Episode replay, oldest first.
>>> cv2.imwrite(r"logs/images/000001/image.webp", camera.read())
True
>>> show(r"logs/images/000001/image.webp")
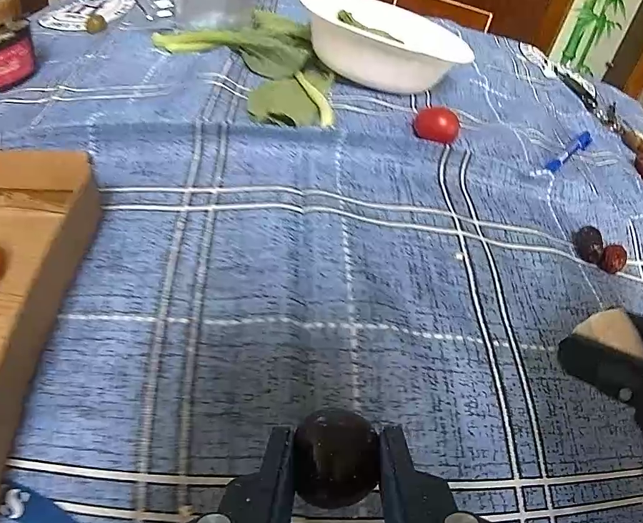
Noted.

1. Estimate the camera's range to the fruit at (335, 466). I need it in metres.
around 0.100 m
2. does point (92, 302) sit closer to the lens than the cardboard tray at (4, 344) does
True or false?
false
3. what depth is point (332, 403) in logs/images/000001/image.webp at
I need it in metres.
around 0.169 m
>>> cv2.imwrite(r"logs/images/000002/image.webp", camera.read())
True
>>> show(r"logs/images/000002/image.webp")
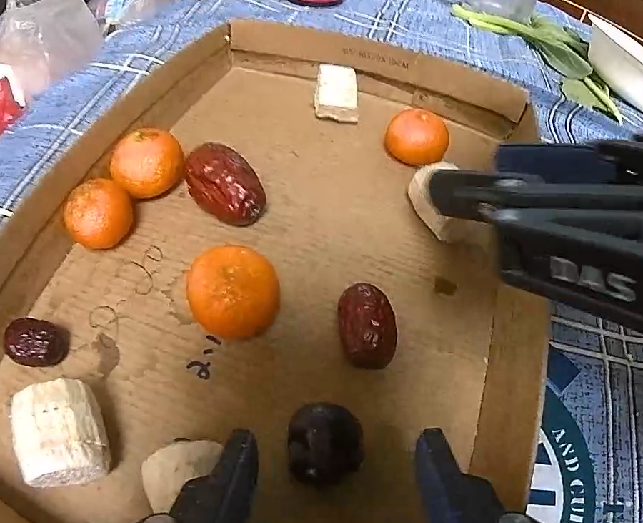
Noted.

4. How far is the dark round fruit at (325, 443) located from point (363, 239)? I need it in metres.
around 0.100 m
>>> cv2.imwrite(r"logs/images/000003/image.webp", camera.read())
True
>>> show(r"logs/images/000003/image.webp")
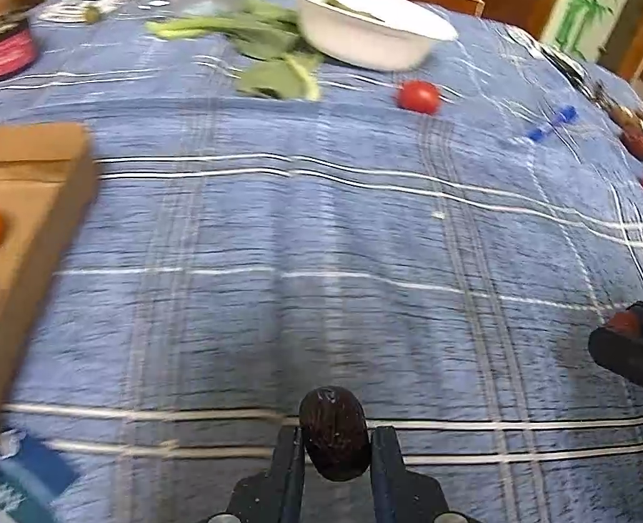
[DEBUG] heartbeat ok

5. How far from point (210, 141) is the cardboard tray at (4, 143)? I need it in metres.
around 0.130 m
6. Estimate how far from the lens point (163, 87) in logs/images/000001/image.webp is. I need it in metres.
around 0.309 m
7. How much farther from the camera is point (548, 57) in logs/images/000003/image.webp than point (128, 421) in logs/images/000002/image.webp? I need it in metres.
0.341 m
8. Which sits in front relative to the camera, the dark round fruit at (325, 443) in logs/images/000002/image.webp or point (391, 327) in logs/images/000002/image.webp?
the dark round fruit at (325, 443) in logs/images/000002/image.webp
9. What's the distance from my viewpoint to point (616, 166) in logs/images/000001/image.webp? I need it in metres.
around 0.347 m
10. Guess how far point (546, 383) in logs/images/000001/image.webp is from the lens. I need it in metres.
around 0.189 m
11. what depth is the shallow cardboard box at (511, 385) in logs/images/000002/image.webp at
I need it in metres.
around 0.142 m
